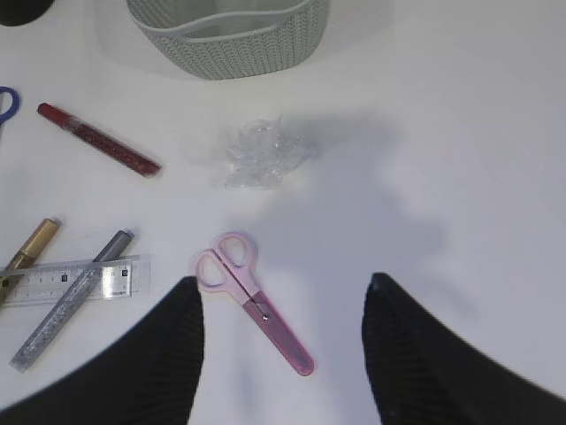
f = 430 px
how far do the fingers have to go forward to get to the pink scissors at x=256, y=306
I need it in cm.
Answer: About 16.9 cm
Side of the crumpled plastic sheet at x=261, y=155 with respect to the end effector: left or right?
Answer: Left
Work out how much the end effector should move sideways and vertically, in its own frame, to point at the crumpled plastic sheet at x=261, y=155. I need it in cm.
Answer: Left 1.2 cm; down 4.8 cm
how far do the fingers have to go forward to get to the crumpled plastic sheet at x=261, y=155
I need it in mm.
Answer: About 252 mm
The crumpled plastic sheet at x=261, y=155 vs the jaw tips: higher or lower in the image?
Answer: Higher
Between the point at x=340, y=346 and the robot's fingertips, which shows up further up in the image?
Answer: The robot's fingertips
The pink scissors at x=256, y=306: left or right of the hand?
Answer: Left
